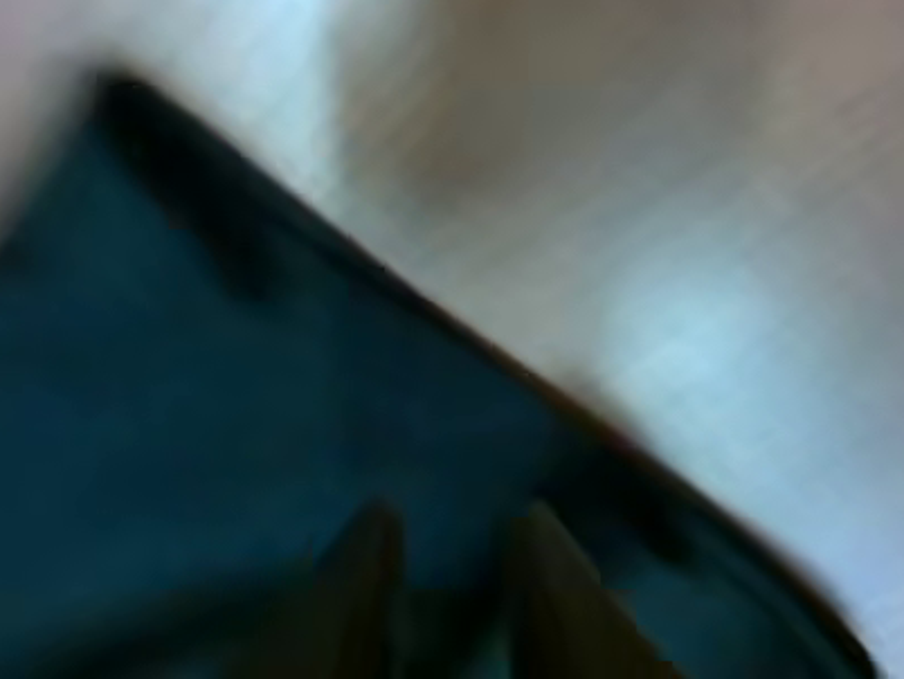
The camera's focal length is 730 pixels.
Question: Sideways adjustment for the dark fabric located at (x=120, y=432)?
Answer: 85mm to the left

Question: Determine if the end effector, advanced 30mm along its pointing direction, would still be short of the dark fabric. (yes/no)
Answer: yes

